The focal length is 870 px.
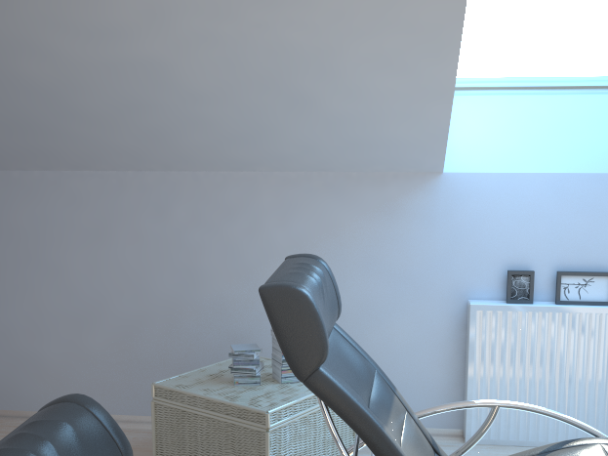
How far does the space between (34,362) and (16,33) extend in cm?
222

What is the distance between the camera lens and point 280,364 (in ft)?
13.8

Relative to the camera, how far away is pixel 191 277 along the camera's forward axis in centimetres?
500

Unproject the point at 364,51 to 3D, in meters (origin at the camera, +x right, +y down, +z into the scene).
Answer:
(0.26, -0.75, 3.73)

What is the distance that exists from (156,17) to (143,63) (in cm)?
38

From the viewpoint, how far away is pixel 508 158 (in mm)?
4783

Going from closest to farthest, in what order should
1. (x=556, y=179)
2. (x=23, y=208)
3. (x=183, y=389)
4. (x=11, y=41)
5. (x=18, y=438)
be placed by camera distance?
1. (x=18, y=438)
2. (x=11, y=41)
3. (x=183, y=389)
4. (x=556, y=179)
5. (x=23, y=208)

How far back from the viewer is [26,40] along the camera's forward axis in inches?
148

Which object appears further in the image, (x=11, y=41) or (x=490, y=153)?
(x=490, y=153)

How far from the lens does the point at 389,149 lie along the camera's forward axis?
4.57 metres

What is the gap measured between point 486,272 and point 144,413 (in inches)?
85.3

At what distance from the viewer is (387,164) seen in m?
4.73

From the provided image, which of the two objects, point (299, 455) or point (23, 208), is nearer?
point (299, 455)

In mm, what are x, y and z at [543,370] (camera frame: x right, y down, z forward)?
(1303, 778, 4719)

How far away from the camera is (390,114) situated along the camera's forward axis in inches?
166

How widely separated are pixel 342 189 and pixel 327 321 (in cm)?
185

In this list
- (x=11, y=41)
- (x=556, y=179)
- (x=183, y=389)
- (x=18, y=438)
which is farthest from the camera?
(x=556, y=179)

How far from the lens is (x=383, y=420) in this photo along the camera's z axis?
304 centimetres

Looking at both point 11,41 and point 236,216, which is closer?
point 11,41

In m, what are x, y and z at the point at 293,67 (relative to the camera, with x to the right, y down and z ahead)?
(-0.05, -0.71, 3.87)

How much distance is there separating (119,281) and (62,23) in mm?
1830

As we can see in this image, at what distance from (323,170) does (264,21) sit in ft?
4.58

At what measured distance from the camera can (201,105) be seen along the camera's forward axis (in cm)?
423
